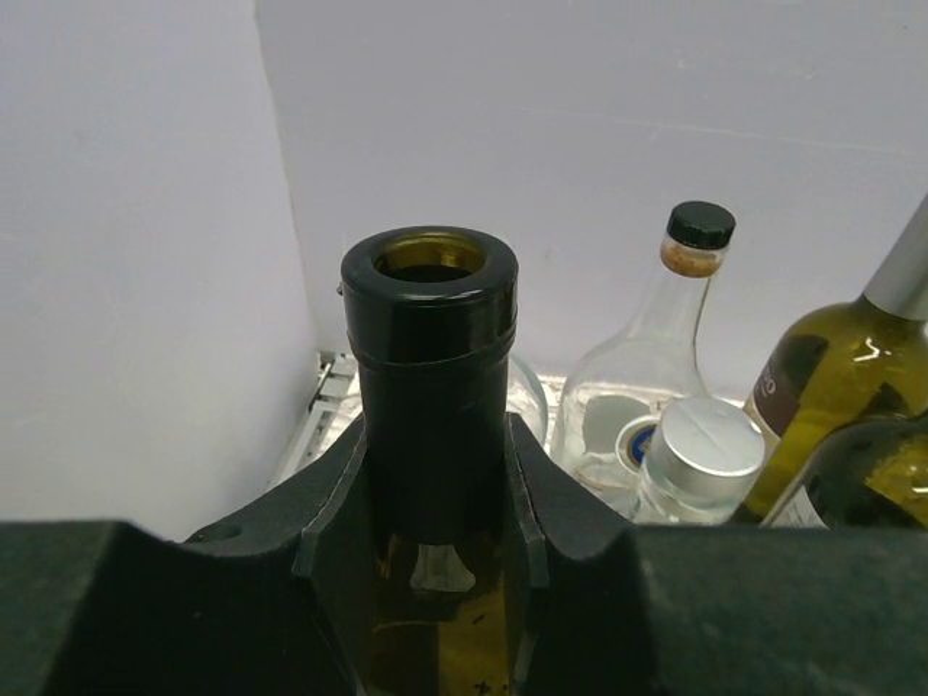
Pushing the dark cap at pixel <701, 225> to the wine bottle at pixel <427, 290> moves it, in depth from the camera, closer
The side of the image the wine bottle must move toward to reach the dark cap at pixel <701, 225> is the right.
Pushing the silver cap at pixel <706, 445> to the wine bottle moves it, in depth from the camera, closer
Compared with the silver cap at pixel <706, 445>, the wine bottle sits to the left in the photo.
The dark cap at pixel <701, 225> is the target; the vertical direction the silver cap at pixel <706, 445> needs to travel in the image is up.
